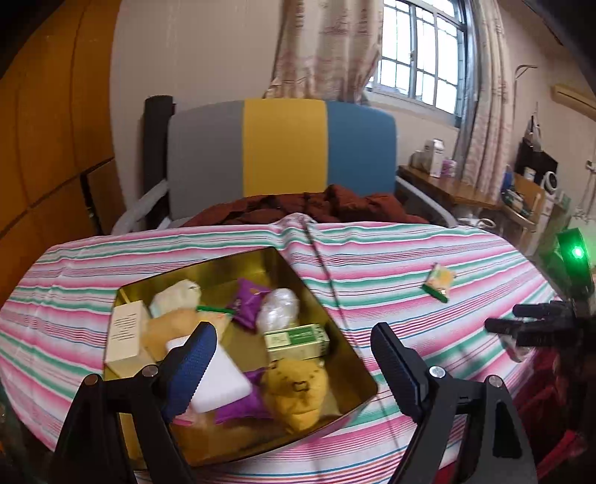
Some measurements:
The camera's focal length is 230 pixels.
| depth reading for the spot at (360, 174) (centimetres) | 100.5 |
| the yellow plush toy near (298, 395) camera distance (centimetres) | 16.9 |
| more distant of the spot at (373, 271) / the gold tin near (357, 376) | spot at (373, 271) |
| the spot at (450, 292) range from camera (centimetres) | 37.7 |
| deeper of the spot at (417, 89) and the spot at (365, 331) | spot at (417, 89) |
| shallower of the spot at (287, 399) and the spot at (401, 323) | spot at (287, 399) |
